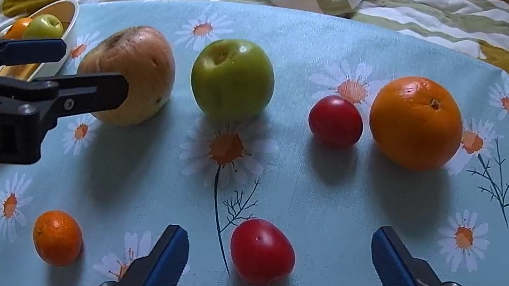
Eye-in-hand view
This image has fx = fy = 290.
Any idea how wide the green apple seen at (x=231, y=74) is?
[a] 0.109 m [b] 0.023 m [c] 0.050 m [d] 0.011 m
[c]
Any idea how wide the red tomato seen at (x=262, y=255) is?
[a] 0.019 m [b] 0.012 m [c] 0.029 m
[c]
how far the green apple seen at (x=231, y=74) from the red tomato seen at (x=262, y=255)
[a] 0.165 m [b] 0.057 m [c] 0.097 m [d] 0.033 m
[c]
